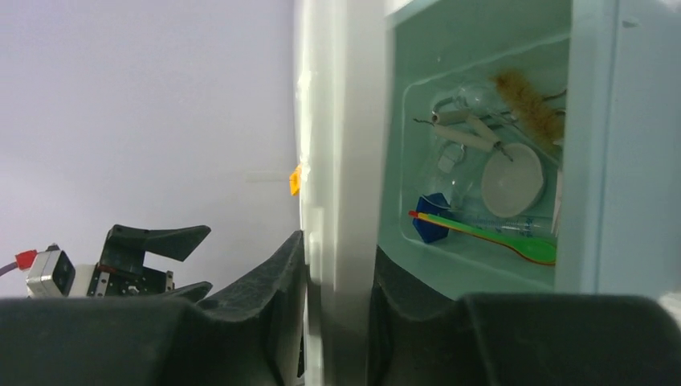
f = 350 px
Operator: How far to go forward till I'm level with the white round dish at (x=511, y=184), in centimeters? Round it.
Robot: Approx. 13 centimeters.
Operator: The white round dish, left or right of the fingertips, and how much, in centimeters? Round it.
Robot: Maybe 17 centimeters to the right.
